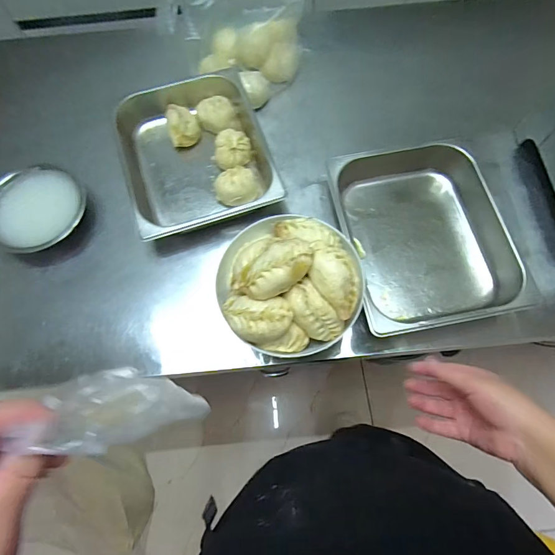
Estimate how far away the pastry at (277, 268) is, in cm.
47.8
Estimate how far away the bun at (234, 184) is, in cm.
68.2
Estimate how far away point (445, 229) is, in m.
0.584
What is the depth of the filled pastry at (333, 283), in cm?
48.9
